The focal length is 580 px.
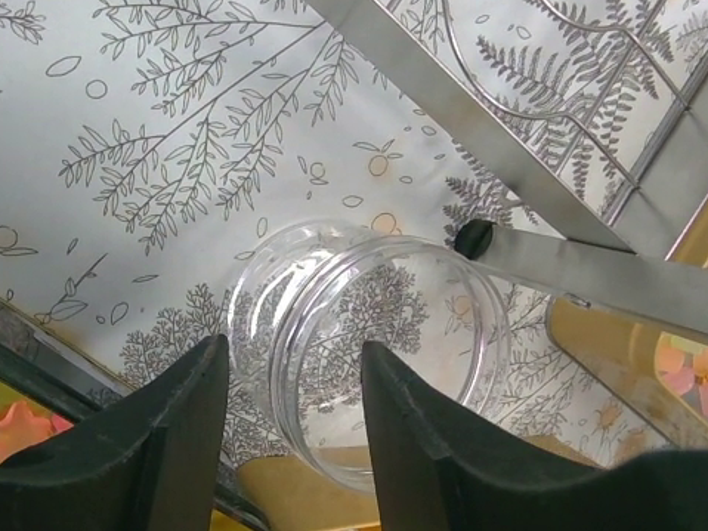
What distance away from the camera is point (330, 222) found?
22.7cm

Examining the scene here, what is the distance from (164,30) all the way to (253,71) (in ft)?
0.106

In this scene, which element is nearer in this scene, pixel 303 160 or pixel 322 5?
pixel 322 5

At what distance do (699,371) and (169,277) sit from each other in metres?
0.317

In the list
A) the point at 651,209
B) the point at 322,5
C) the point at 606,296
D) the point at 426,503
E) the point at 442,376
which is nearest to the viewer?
the point at 426,503

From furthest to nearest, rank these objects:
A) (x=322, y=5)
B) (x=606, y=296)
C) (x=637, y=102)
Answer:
(x=637, y=102), (x=606, y=296), (x=322, y=5)

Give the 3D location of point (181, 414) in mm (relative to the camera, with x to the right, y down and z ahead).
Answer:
(-28, 24, 90)

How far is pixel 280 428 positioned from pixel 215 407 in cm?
11.7

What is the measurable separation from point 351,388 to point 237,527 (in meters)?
0.079

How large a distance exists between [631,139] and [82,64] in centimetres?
25.3

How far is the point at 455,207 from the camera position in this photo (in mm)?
255

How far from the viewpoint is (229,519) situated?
0.620 ft

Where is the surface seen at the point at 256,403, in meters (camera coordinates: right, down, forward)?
(-0.039, 0.055, 0.228)

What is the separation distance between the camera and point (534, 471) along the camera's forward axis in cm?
7.1

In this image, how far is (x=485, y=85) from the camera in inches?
9.80

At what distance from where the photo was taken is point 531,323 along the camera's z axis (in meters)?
0.293

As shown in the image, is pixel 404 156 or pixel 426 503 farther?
pixel 404 156

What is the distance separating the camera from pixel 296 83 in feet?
0.684

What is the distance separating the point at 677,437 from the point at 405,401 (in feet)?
1.030

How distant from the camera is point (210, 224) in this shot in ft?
0.668

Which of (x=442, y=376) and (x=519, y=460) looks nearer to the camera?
(x=519, y=460)

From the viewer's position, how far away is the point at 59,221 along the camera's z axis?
17.9 cm

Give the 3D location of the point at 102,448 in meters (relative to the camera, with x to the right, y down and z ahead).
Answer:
(-0.034, 0.025, 0.075)
